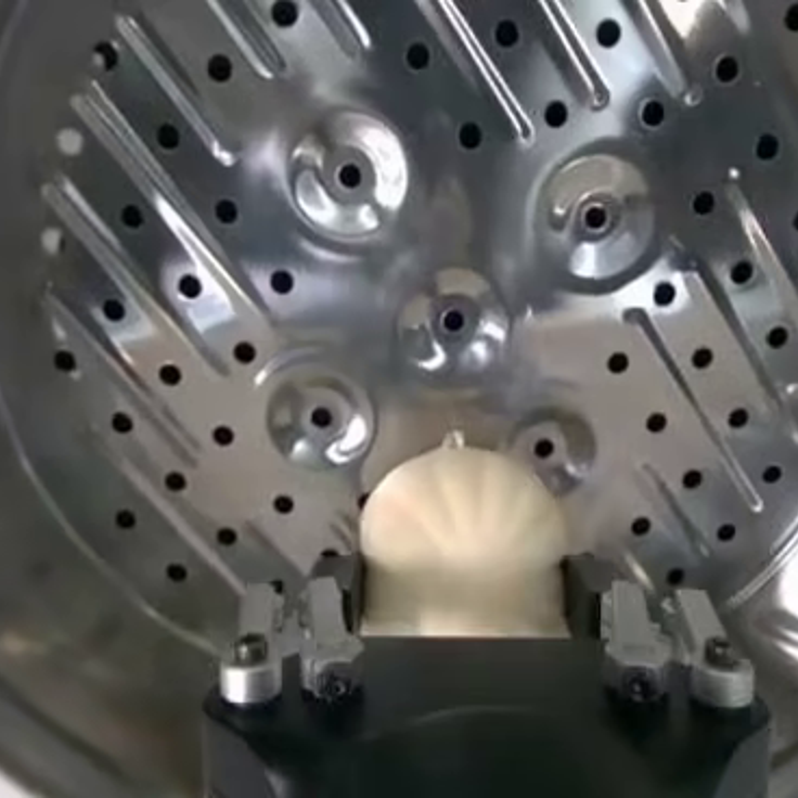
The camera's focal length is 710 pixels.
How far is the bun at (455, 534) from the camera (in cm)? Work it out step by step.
Actual size ≈ 6.5 cm
Edges: (361, 534), (564, 534)
Apparent size = 564 - 361 = 203 px
Depth = focal length × actual size / apparent size = 710 × 6.5 / 203 = 22.7 cm
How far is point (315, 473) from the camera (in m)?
0.23
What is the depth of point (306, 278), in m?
0.21
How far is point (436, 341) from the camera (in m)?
0.21
